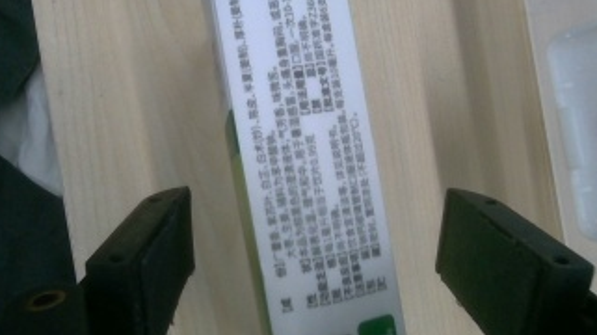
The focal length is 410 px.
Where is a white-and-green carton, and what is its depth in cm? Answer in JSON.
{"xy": [283, 23], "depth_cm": 7.7}
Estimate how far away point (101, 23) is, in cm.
16.1
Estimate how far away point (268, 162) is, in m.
0.077
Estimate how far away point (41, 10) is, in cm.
15.7
